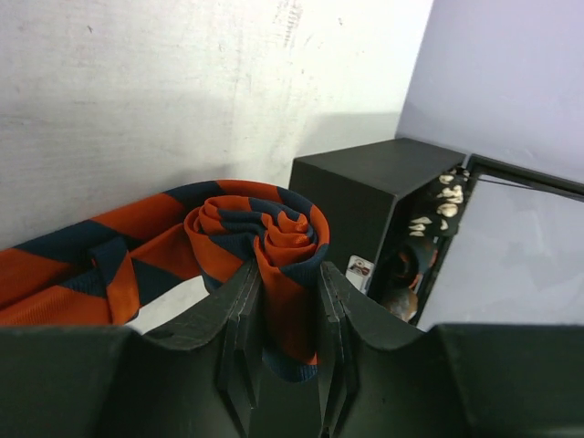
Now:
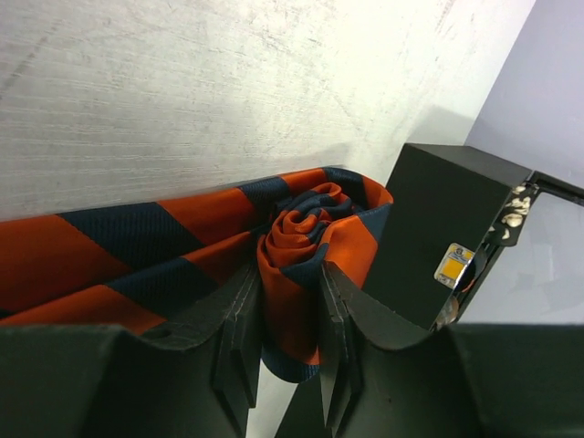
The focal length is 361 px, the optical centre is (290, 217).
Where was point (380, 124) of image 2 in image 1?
[241, 151]
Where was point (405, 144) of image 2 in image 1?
[295, 159]
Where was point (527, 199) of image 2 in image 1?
[458, 187]
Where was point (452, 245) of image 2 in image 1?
[352, 257]
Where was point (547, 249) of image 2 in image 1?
[497, 231]
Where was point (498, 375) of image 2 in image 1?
on the gripper
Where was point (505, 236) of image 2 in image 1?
[444, 227]
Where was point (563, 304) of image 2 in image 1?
[520, 284]
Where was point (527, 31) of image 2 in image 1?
[443, 13]
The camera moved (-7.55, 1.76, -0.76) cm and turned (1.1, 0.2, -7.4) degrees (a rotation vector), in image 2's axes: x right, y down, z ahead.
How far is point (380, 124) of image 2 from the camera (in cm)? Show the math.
Same point in image 1: (241, 151)
Lens distortion: small
Corrected for the turn = (241, 151) rotated by (-1.1, -0.2, 7.4) degrees = (248, 152)
Parallax in x = 248 − 380 = -132 px
Pixels from centre = 248 − 290 = -42 px
Depth = (focal length × move right − pixels from centre × move ahead) ÷ parallax = (361 × (-7.55) − (-42) × (-0.76)) ÷ (-132) = (-2725.55 − 31.92) ÷ (-132) = -2757.47 ÷ (-132) = 20.9 cm
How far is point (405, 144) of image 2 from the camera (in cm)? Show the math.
Same point in image 1: (295, 159)
Lens distortion: small
Corrected for the turn = (295, 159) rotated by (-1.1, -0.2, 7.4) degrees = (301, 167)
Parallax in x = 301 − 405 = -104 px
Pixels from centre = 301 − 290 = 11 px
Depth = (focal length × move right − pixels from centre × move ahead) ÷ parallax = (361 × (-7.55) − 11 × (-0.76)) ÷ (-104) = (-2725.55 − (-8.36)) ÷ (-104) = -2717.19 ÷ (-104) = 26.1 cm
